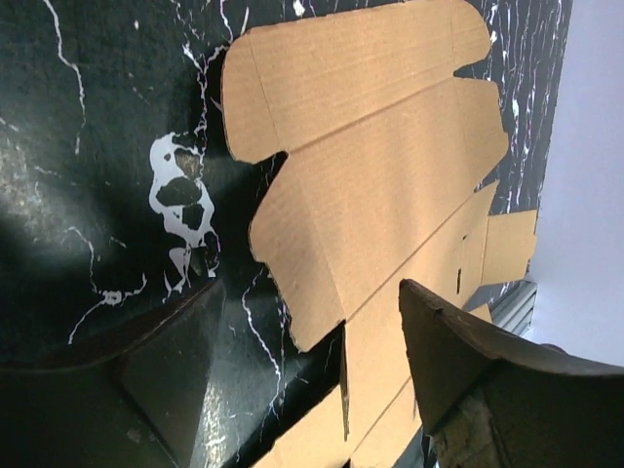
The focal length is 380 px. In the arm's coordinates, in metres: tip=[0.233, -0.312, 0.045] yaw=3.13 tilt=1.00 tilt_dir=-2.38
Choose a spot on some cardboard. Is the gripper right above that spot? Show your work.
Cardboard: at (391, 140)
Where the gripper would land: (288, 280)
Error right in the picture ≈ 0.096 m
Error up in the picture ≈ 0.057 m
Picture right, in the arm's axes = (cos(yaw), sin(yaw)) = (cos(3.13), sin(3.13)) = (-1.000, 0.012)
Picture up, in the arm's axes = (-sin(yaw), cos(yaw)) = (-0.012, -1.000)
Move = error right × picture right + error up × picture up = 0.096 × (-1.000, 0.012) + 0.057 × (-0.012, -1.000) = (-0.097, -0.056) m
Goal = tip + move = (0.233, -0.312) + (-0.097, -0.056) = (0.136, -0.368) m
Length of the move = √((-0.097)² + (-0.056)²) = 0.112 m
Lined up (within 0.02 m)? 0.112 ≥ 0.02, so no
